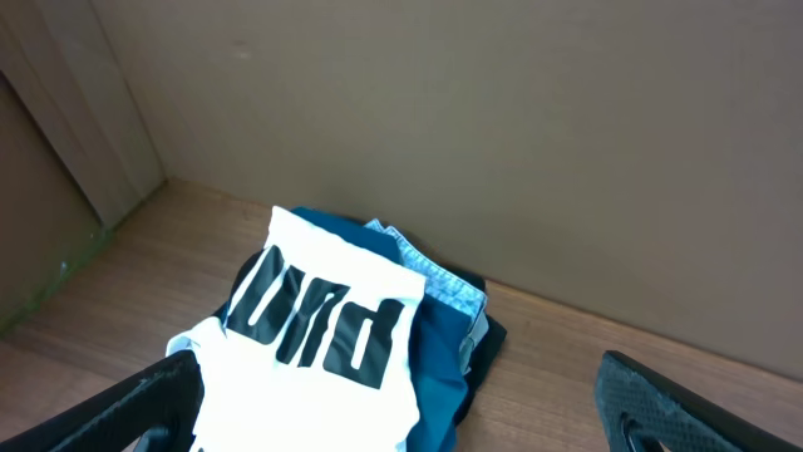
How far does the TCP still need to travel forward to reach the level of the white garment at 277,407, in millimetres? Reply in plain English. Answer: The remaining forward travel before the fingers are even with the white garment at 277,407 is 149 millimetres.
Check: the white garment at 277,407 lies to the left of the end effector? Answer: Yes.
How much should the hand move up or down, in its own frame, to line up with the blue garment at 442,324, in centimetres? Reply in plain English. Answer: The up/down move of the end effector in its own frame that lines it up with the blue garment at 442,324 is 18.7 centimetres down.
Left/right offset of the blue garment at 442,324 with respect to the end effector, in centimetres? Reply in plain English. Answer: The left-right offset of the blue garment at 442,324 with respect to the end effector is 4.0 centimetres to the right.
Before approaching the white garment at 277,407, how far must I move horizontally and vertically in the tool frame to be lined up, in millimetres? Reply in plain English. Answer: To center the white garment at 277,407 on the tool axis, the gripper moves 95 millimetres to the left and 191 millimetres down.
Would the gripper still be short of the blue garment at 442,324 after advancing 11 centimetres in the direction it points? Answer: Yes.
